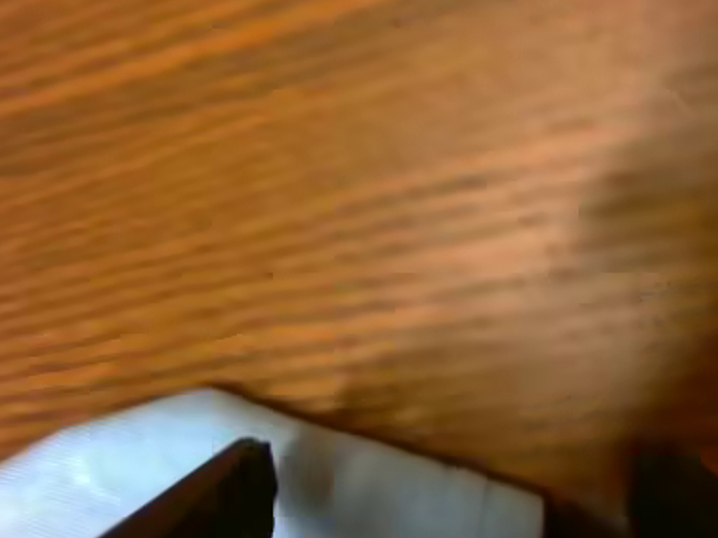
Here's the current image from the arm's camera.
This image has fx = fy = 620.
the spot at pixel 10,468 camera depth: 5.7 inches.
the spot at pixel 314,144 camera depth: 4.8 inches.
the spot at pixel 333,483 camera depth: 4.6 inches.
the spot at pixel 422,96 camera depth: 4.3 inches.
